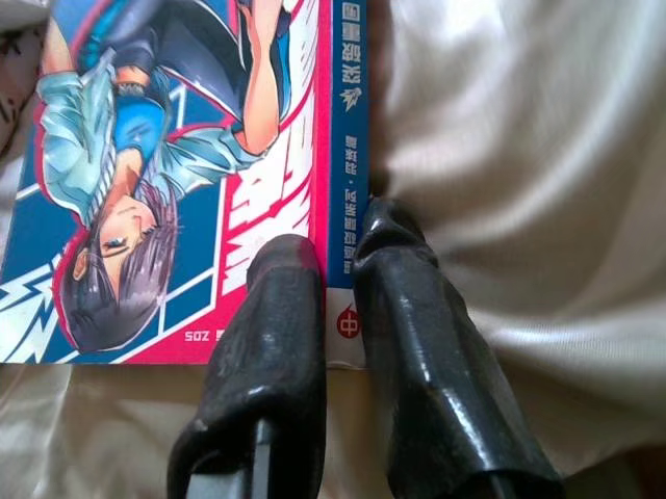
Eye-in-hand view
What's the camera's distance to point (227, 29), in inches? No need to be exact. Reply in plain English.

The camera is separated from point (227, 29) by 6in.

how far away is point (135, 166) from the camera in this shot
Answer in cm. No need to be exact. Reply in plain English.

Point (135, 166) is at a depth of 15cm.

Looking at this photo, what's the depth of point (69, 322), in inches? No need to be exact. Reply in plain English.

The camera sees point (69, 322) at a depth of 6in.

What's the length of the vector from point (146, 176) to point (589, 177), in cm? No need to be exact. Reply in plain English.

Point (146, 176) and point (589, 177) are 14cm apart.

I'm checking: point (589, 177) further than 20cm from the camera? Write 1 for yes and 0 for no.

0

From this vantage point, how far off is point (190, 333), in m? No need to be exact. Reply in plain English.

Point (190, 333) lies at roughly 0.13m from the camera.

